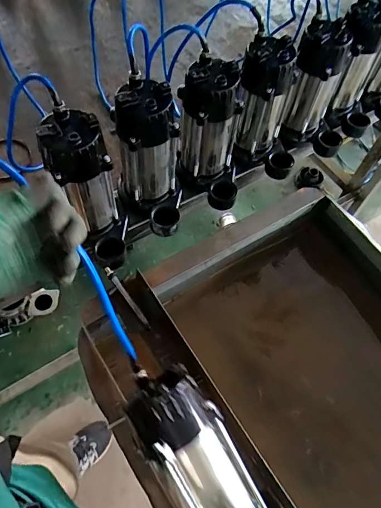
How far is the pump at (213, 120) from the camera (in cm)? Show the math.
Edge pixels: (209, 53), (209, 203)
True size: about 27.2 cm
Apparent size = 203 - 53 = 150 px
Focal length: about 390 px
Distance from the camera = focal length * true size / apparent size = 390 * 27.2 / 150 = 70.7 cm
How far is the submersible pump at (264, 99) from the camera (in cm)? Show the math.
Edge pixels: (262, 32), (251, 166)
True size: about 25.6 cm
Apparent size = sqrt((262 - 251)^2 + (166 - 32)^2) = 134 px
Distance from the camera = focal length * true size / apparent size = 390 * 25.6 / 134 = 74.5 cm
